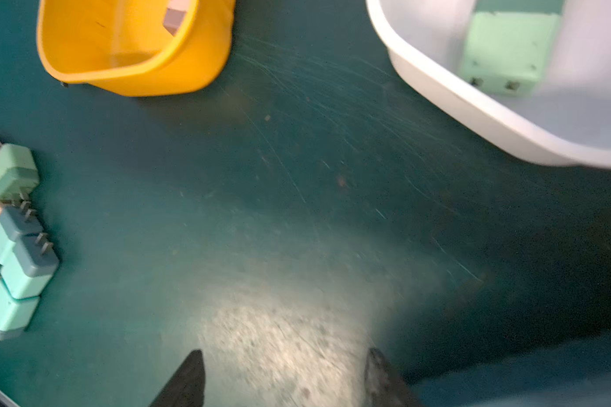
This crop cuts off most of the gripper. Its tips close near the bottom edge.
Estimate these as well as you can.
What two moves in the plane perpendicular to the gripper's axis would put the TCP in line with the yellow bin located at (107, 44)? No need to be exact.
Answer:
left 179 mm, up 91 mm
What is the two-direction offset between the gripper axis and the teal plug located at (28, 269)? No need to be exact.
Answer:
left 254 mm, down 95 mm
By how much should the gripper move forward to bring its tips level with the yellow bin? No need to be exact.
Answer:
270 mm
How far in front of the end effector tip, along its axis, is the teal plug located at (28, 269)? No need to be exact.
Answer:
172 mm
